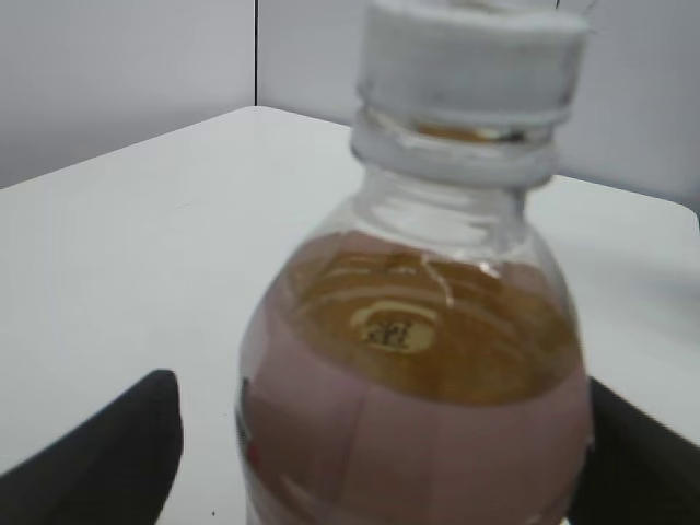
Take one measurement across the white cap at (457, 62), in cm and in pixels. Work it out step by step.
True size ≈ 24.1 cm
Endpoints: (363, 53), (577, 75)
Size in pixels = √((577 − 363)² + (75 − 53)²) = 215 px
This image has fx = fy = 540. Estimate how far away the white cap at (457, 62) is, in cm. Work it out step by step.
Distance from the camera = focal length × true size / size in pixels = 540 × 24.1 / 215 = 60.5 cm
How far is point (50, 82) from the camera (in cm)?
53.1
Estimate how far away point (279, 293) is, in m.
0.35
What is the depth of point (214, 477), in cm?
23.2
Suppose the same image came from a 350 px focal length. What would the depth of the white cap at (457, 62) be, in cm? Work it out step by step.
Distance from the camera = focal length × true size / size in pixels = 350 × 24.1 / 215 = 39.2 cm
